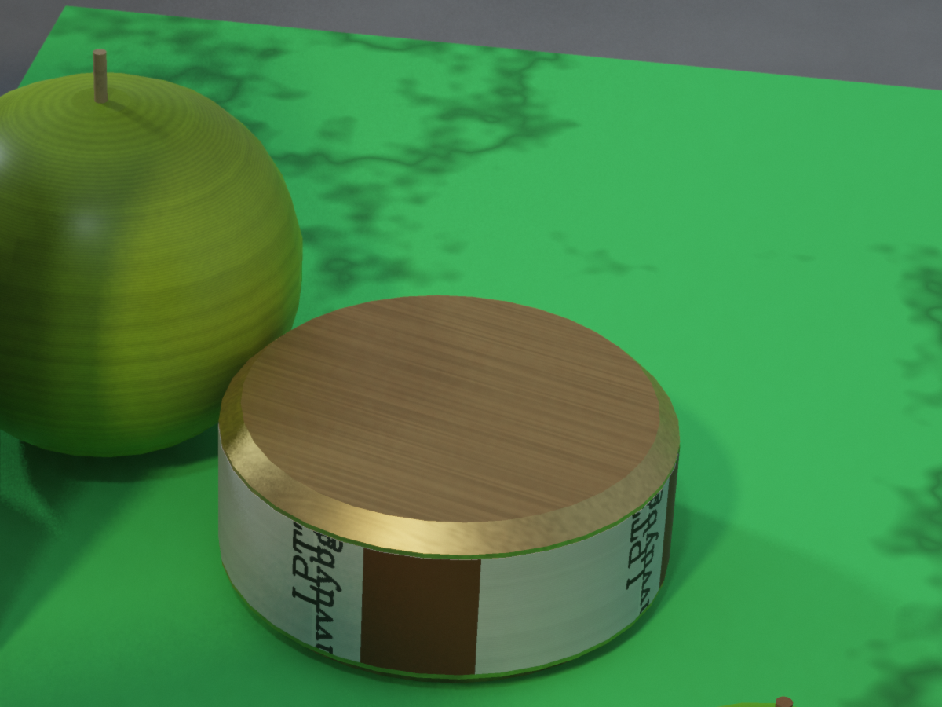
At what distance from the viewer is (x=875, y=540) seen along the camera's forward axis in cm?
58.2

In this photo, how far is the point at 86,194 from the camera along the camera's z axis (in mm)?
552

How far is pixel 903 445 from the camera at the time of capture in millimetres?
611

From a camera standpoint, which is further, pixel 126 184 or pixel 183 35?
pixel 183 35

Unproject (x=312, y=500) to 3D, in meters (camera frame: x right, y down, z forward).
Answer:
(-0.028, 0.026, 0.525)

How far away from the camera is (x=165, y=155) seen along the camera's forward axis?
1.838 feet

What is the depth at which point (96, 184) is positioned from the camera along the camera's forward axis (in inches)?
21.78

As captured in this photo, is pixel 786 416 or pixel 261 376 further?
pixel 786 416

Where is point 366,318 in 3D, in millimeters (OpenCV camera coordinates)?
(-20, -7, 576)

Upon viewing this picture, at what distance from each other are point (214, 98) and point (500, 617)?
0.783ft

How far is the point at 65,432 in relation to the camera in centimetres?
56.8

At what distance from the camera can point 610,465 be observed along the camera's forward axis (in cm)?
53.7

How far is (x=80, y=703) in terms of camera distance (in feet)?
1.735

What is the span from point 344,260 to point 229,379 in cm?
9.9

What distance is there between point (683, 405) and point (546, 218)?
8.1 centimetres

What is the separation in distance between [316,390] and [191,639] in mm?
51
